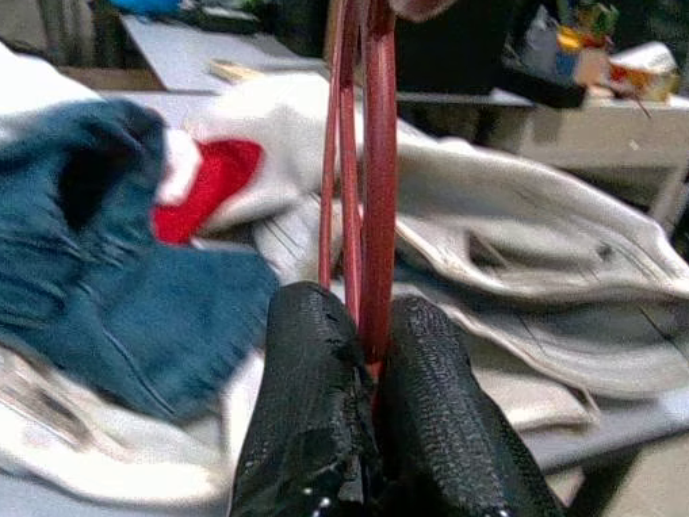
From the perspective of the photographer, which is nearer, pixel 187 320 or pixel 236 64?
pixel 187 320

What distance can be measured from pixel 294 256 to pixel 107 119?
0.465 ft

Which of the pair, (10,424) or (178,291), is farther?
(178,291)

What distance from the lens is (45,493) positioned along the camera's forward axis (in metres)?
0.210

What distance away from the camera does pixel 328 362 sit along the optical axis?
68 mm

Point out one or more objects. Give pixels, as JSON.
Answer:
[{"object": "red wires", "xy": [375, 159]}]

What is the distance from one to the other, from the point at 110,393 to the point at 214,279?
7.1 cm

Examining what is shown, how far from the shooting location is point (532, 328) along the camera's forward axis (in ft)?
0.994

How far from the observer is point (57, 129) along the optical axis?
0.742 feet

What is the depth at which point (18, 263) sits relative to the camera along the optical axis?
0.690 ft

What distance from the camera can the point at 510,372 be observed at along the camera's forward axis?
27.6 centimetres

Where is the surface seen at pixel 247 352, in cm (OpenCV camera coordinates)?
(-4.6, 4.4, 25.1)

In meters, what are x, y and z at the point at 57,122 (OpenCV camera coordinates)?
(-0.122, -0.058, 0.227)

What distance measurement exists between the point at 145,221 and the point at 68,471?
125 millimetres

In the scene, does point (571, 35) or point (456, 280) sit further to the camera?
point (571, 35)

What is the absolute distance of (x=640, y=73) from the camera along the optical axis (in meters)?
1.128

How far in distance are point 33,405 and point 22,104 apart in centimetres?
13.4

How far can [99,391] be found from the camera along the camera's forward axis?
0.236 meters
